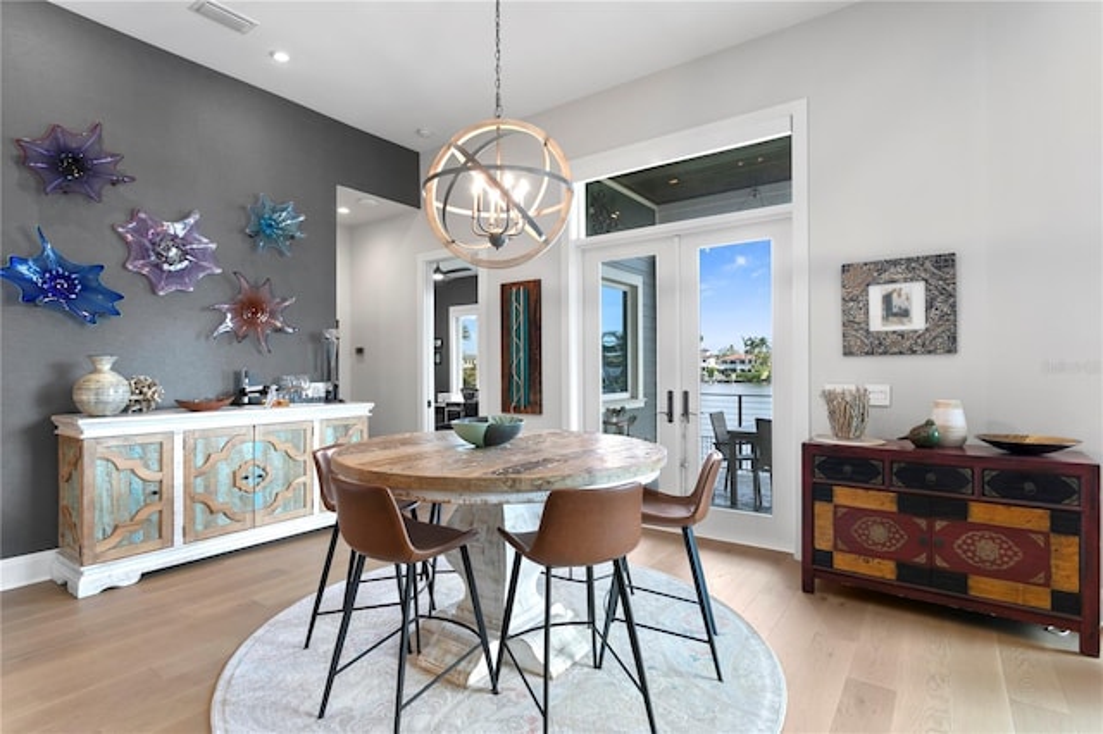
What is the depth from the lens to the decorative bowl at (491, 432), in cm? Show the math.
Edges: (452, 428), (523, 424)
Physical span parallel to the image plane ≈ 30.2 cm
Span in pixels = √((523 − 452)² + (428 − 424)²) = 71 px
Focal length ≈ 550 px
Depth = focal length × physical span ÷ span in pixels = 550 × 30.2 ÷ 71 = 233.9 cm
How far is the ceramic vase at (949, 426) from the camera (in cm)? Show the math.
Edges: (948, 399), (948, 447)
Physical span parallel to the image plane ≈ 23.7 cm
Span in pixels = 447 − 399 = 48 px
Depth = focal length × physical span ÷ span in pixels = 550 × 23.7 ÷ 48 = 271.6 cm
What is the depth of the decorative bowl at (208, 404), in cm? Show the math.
Edges: (176, 404), (233, 399)
Physical span parallel to the image plane ≈ 37.6 cm
Span in pixels = √((233 − 176)² + (404 − 399)²) = 57 px
Depth = focal length × physical span ÷ span in pixels = 550 × 37.6 ÷ 57 = 362.8 cm
